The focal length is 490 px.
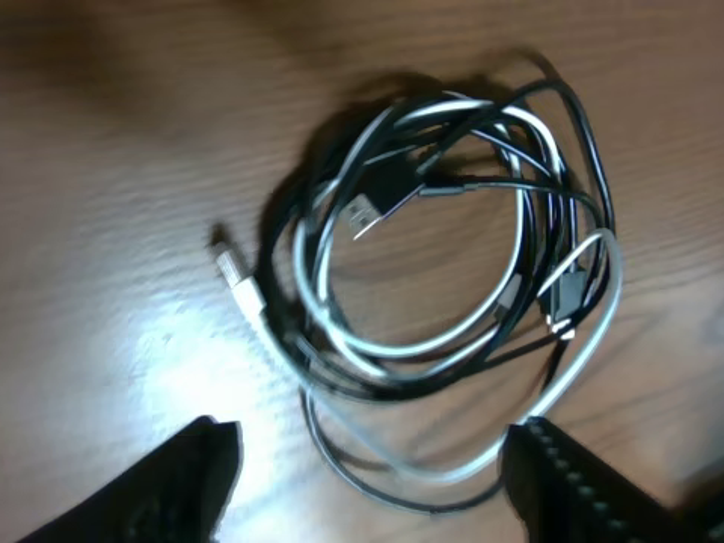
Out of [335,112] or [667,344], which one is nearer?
[335,112]

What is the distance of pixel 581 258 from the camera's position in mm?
244

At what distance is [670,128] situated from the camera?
0.789 feet

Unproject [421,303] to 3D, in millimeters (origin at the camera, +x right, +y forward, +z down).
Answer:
(27, 218, 14)

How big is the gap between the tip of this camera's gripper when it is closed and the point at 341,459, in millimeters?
146

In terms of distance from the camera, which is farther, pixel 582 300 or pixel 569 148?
pixel 582 300

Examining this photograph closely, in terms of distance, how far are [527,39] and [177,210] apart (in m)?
0.150

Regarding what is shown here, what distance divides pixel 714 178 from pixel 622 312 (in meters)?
0.090

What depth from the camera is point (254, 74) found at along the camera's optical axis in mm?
160

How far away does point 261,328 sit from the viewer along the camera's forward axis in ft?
0.602

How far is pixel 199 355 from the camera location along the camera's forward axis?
0.609ft

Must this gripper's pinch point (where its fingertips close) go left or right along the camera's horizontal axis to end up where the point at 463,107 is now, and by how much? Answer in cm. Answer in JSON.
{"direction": "right", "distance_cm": 3.6}

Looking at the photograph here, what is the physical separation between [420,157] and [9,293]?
0.144 meters

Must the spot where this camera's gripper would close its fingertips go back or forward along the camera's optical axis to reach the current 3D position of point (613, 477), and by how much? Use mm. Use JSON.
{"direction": "back", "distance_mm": 26}

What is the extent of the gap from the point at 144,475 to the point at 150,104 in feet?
0.392

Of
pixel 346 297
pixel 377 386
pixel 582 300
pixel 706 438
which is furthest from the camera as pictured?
pixel 706 438

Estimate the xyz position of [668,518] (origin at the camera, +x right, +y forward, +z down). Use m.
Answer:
(0.039, 0.060, 0.031)

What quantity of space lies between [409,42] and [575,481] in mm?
155

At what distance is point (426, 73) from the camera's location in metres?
0.183

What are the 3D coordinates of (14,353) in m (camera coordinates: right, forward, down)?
(-0.113, 0.161, 0.027)

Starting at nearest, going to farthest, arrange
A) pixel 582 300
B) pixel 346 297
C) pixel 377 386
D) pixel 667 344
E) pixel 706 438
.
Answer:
pixel 346 297, pixel 377 386, pixel 582 300, pixel 667 344, pixel 706 438

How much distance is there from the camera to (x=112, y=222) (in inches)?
6.27

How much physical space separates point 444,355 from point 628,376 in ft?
0.465

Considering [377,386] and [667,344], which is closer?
[377,386]

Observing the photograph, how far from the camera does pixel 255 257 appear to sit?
0.594 ft

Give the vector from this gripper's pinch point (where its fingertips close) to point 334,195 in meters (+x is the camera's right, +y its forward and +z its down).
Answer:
(-0.011, 0.080, -0.061)

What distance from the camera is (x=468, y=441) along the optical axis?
26.0 cm
